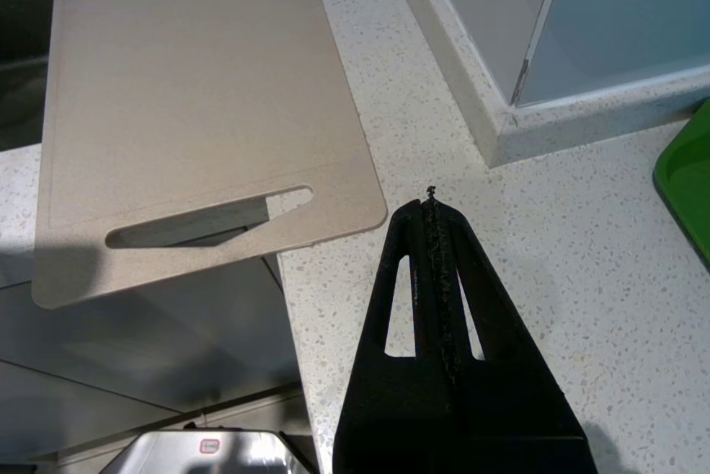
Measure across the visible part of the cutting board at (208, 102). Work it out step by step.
Real size ≈ 24.9 cm
Edges: (43, 143), (342, 69)
Apparent size = √((342 − 43)² + (143 − 69)²) = 308 px
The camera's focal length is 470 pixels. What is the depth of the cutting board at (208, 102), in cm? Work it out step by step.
Distance from the camera = focal length × real size / apparent size = 470 × 24.9 / 308 = 38.0 cm
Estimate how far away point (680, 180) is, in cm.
34.1
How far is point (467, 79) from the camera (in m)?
0.35
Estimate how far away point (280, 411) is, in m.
1.06
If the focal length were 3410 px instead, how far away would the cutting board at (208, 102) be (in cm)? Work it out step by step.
Distance from the camera = focal length × real size / apparent size = 3410 × 24.9 / 308 = 275.7 cm
